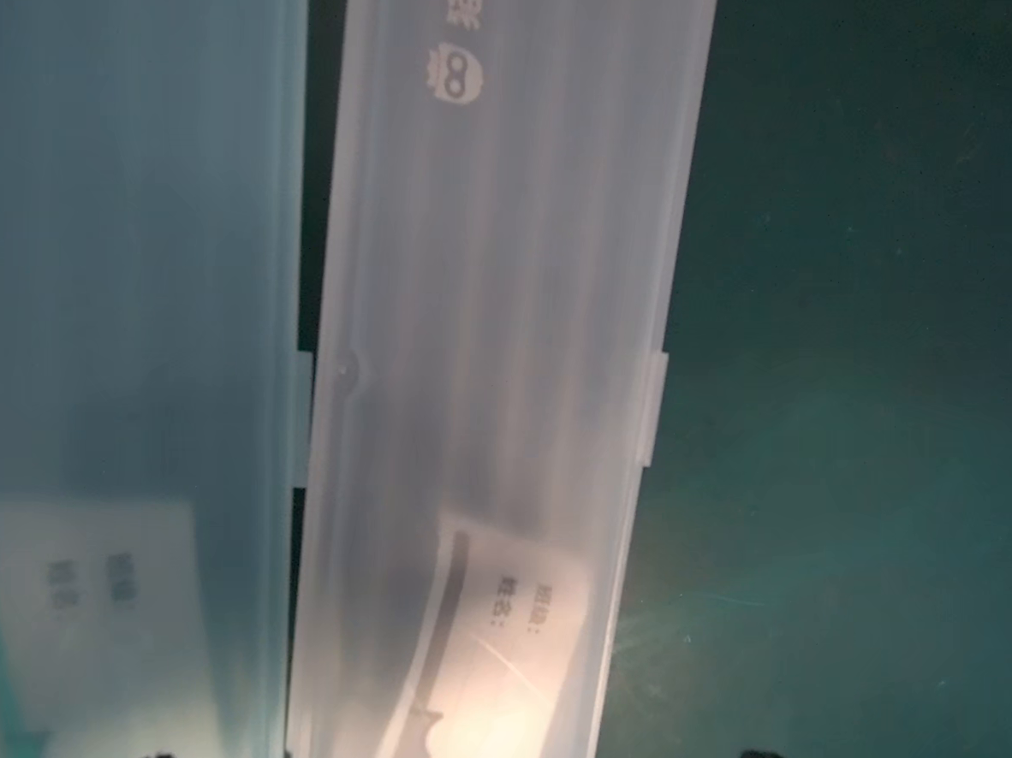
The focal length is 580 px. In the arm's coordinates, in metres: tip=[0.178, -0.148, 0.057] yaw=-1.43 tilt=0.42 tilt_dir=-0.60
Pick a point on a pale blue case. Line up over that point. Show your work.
Pale blue case: pixel (48, 282)
Where the gripper would land: (418, 644)
Gap right in the picture ≈ -0.062 m
Gap up in the picture ≈ 0.072 m
Picture right, in the arm's axes = (cos(yaw), sin(yaw)) = (cos(-1.43), sin(-1.43)) = (0.140, -0.990)
Picture up, in the arm's axes = (-sin(yaw), cos(yaw)) = (0.990, 0.140)
Move = gap right · picture right + gap up · picture up = -0.062 · (0.140, -0.990) + 0.072 · (0.990, 0.140) = (0.063, 0.071) m
New position = tip + move = (0.178, -0.148) + (0.063, 0.071) = (0.241, -0.077) m
Distance to move = √(0.063² + 0.071²) = 0.095 m
Lined up before moving (within 0.02 m)? 0.095 ≥ 0.02, so no
